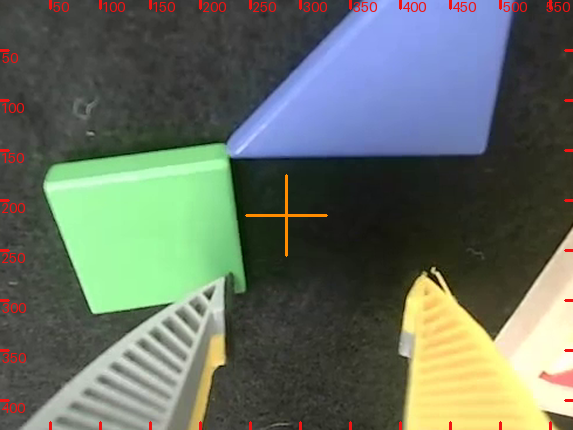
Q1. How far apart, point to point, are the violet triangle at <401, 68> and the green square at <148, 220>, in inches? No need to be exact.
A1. 2 in

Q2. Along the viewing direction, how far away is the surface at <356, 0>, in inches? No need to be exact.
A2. 4 in

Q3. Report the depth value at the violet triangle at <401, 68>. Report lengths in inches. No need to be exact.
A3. 4 in

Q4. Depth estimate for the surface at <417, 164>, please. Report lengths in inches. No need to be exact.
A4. 4 in

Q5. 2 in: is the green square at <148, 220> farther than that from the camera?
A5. Yes

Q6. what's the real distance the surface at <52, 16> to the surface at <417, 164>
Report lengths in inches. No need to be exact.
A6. 3 in

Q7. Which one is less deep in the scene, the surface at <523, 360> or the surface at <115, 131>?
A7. The surface at <115, 131>

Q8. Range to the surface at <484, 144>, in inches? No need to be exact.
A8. 4 in

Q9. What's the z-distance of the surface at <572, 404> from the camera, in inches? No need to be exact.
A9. 6 in

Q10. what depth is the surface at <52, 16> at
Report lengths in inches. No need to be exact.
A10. 4 in

